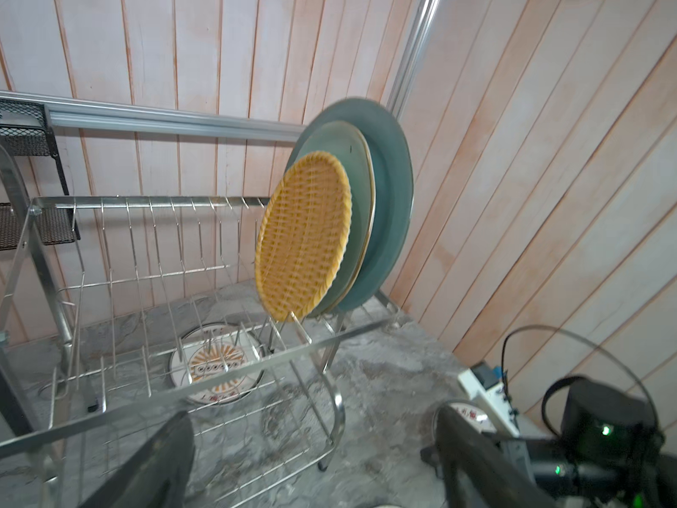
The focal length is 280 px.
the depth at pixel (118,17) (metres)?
Approximately 0.385 metres.
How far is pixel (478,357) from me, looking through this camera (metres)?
Around 0.804 metres.
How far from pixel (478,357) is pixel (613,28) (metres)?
Best guess: 0.690 metres.
